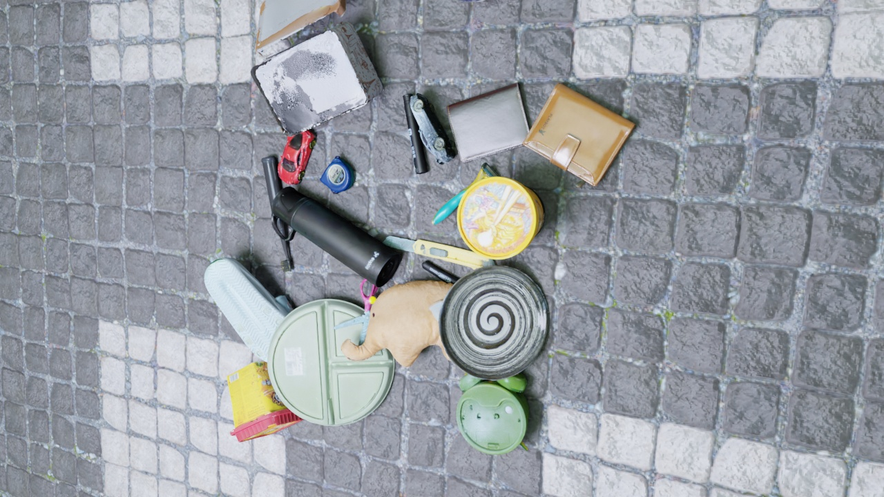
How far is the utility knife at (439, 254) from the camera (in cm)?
105.7
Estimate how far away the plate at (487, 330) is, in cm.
98.7
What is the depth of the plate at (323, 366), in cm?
111.3
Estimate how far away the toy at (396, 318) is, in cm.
104.5
